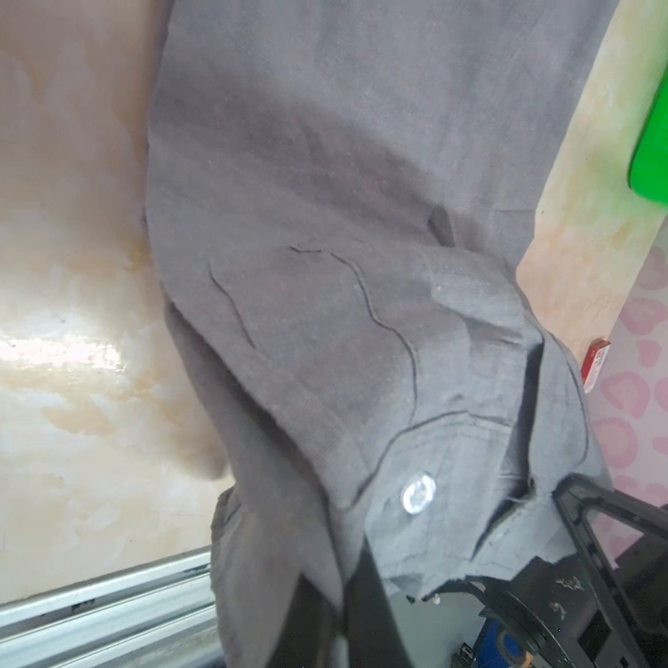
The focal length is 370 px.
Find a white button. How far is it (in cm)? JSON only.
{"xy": [418, 495], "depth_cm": 12.3}
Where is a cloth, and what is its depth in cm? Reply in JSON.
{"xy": [358, 128], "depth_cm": 17.8}
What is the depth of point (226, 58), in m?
0.139
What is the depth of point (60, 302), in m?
0.144
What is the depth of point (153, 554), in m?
0.211
